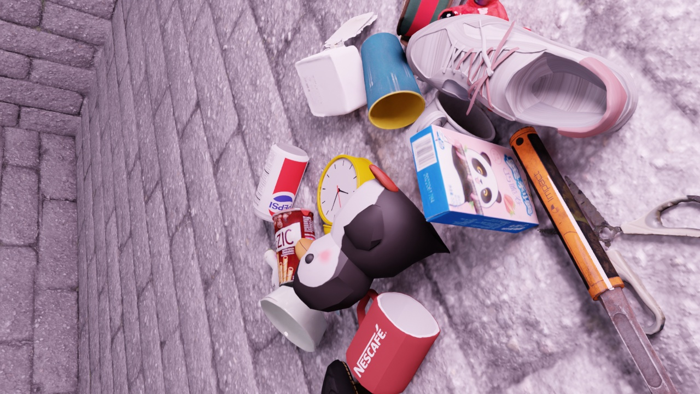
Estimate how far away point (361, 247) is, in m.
0.554
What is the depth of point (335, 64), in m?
0.744
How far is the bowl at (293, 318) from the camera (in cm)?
80.3
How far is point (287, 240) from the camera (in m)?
0.805
